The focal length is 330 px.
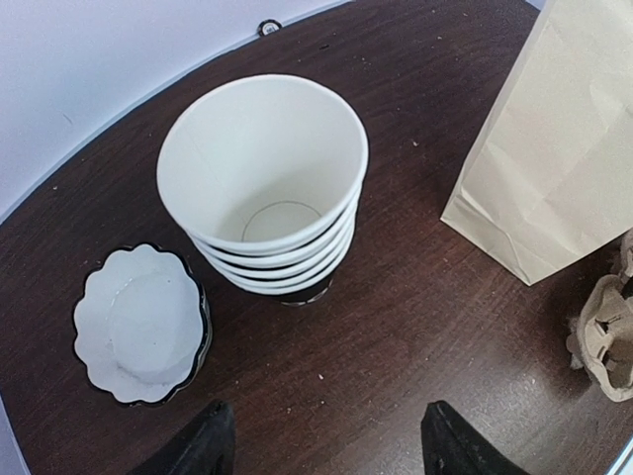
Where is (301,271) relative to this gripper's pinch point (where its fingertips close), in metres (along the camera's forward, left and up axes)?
(0.066, 0.013, 0.041)

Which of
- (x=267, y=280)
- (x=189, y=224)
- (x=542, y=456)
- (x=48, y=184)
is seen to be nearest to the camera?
(x=189, y=224)

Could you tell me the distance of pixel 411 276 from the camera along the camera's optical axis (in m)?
0.288

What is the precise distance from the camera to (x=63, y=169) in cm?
35.4

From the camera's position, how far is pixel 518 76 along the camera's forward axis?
142 millimetres

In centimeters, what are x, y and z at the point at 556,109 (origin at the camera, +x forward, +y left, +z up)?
(13.9, -12.4, 7.4)

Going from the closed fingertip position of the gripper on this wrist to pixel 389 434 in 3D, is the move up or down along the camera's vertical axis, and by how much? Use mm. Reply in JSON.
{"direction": "down", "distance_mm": 101}

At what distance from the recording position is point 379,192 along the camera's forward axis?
0.319m

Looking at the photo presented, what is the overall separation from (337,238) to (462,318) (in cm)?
17.8

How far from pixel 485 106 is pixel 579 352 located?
0.302 meters

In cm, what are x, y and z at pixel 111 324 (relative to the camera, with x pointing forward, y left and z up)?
(26.7, 20.4, -7.3)

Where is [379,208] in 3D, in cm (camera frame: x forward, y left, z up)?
(31.2, -5.1, 3.7)

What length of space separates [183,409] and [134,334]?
81mm

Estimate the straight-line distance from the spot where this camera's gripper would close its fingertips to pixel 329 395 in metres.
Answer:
0.176

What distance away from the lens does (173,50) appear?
383 mm

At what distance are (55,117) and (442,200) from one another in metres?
0.501

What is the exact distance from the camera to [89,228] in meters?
0.319

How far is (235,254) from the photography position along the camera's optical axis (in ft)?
0.437

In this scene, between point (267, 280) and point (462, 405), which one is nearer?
point (267, 280)

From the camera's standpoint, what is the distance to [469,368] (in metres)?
0.257

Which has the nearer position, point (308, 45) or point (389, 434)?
point (389, 434)

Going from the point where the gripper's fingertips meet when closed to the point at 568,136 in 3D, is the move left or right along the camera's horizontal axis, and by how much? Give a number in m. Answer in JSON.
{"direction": "right", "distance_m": 0.134}

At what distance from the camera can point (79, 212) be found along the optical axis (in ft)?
1.074

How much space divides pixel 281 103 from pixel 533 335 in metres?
0.288

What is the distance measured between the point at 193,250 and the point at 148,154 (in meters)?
0.148

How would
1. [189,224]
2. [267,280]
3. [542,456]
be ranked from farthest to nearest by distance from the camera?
1. [542,456]
2. [267,280]
3. [189,224]

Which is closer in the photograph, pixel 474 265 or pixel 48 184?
pixel 474 265
